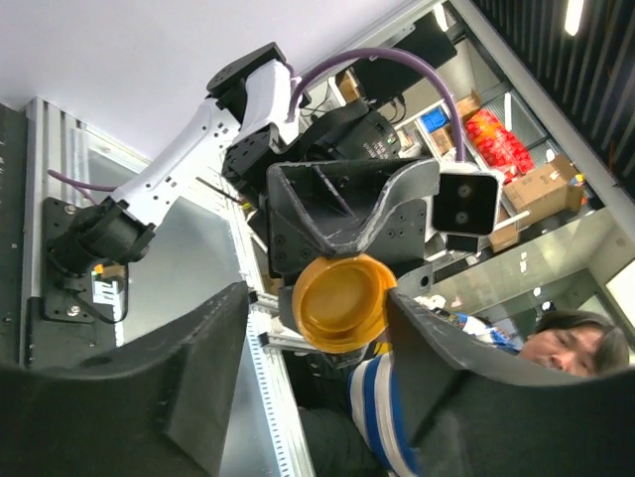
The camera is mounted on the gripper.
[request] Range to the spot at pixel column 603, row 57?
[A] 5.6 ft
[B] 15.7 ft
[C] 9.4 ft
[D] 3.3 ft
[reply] [C] 9.4 ft
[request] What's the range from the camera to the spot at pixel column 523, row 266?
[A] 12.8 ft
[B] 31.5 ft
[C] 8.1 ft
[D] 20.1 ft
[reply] [A] 12.8 ft
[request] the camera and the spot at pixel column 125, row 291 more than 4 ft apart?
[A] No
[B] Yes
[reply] [A] No
